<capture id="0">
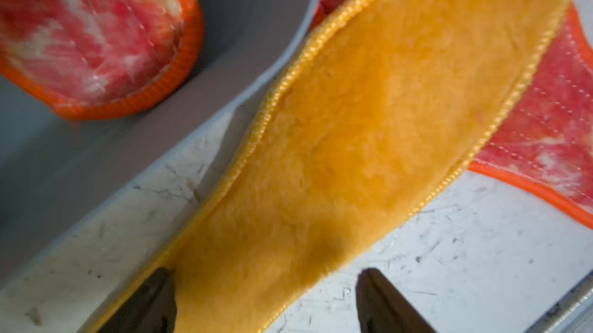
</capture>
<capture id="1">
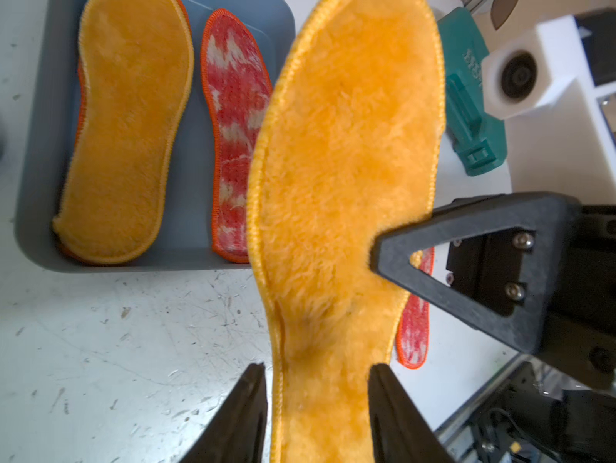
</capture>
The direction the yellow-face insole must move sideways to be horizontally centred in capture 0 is left.
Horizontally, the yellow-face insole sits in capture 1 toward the left.
